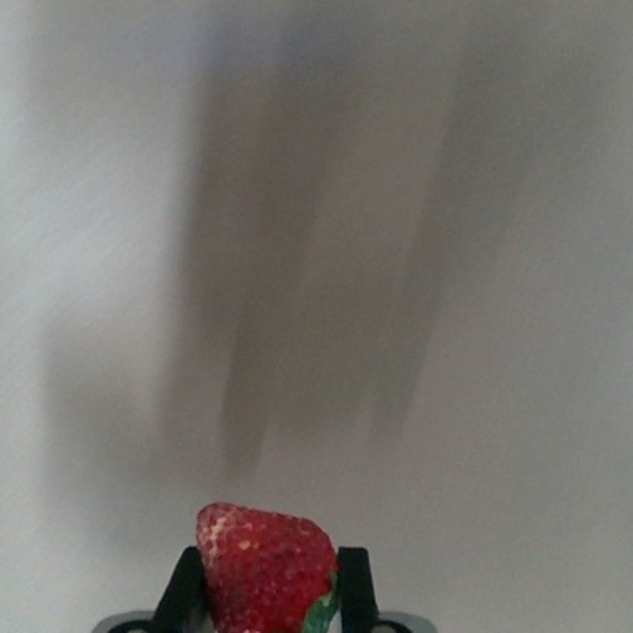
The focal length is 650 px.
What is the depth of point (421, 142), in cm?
14.8
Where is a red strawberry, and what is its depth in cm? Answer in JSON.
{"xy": [269, 562], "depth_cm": 13.6}
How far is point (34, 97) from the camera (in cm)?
13.3
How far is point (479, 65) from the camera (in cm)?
14.5
